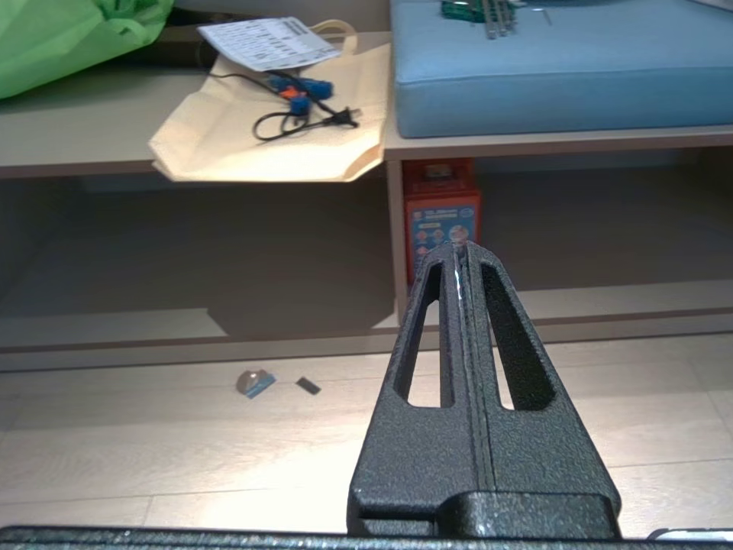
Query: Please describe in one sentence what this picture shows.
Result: The picture shows a black gripper in front of a low shelving unit with open compartments, on top of which rest a light blue cushion, a beige bag with a cable and a sheet of paper on it, and part of a bright green bag.
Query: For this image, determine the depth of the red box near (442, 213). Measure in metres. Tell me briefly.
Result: The red box near (442, 213) sits 0.88 m from the camera.
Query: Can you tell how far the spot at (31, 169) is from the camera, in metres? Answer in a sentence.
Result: Judging by eye, the spot at (31, 169) is 0.72 m from the camera.
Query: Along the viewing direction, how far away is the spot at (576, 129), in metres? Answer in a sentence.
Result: Seen from the camera, the spot at (576, 129) lies at a depth of 0.67 m.
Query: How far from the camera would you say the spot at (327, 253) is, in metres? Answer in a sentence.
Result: Along the camera's viewing axis, the spot at (327, 253) is 1.06 m out.
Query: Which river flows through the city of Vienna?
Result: The Danube
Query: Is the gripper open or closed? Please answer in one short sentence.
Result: The gripper appears to be closed.
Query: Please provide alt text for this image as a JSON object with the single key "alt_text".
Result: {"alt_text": "A black gripper pointing toward a low storage bench with a blue cushion on top, a red box in one compartment, and small items on the pale floor."}
